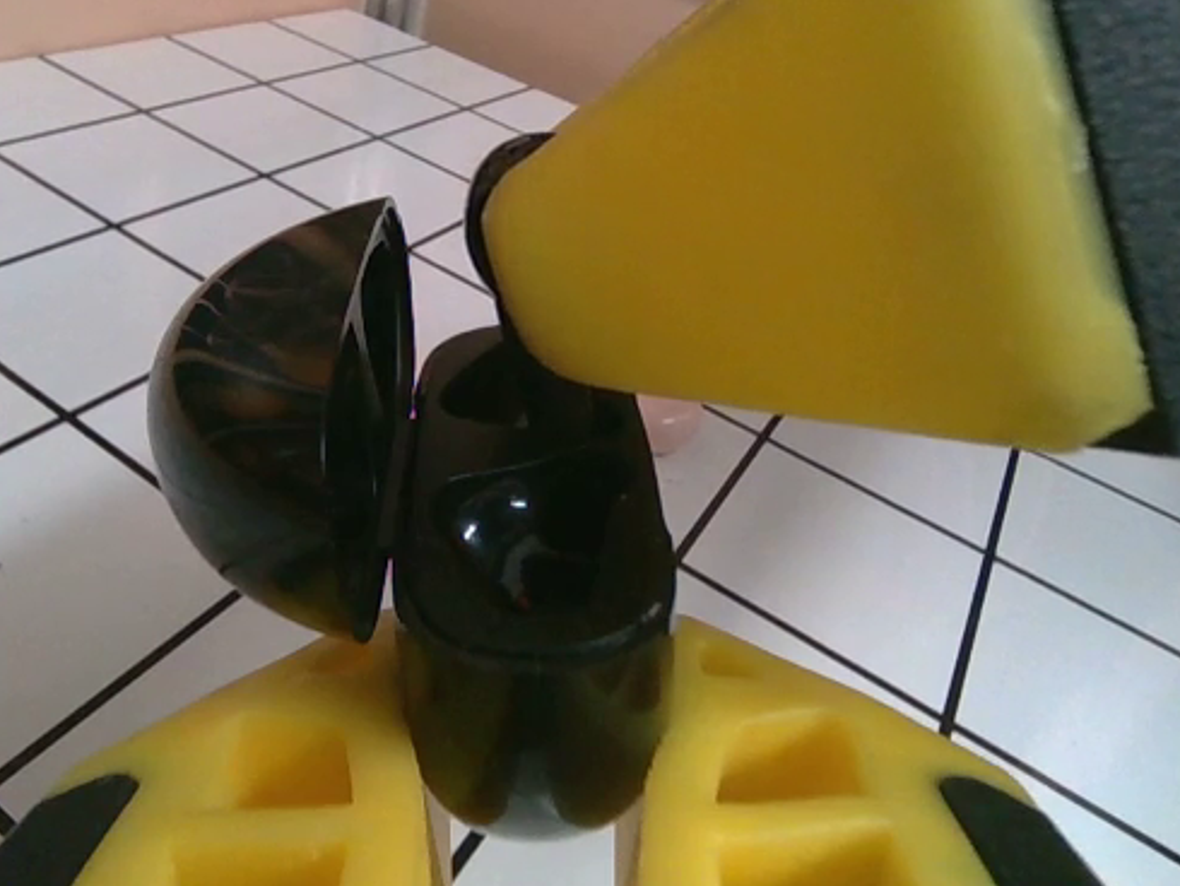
the lid real width	2.0 centimeters
the lid range from camera	6.3 centimeters
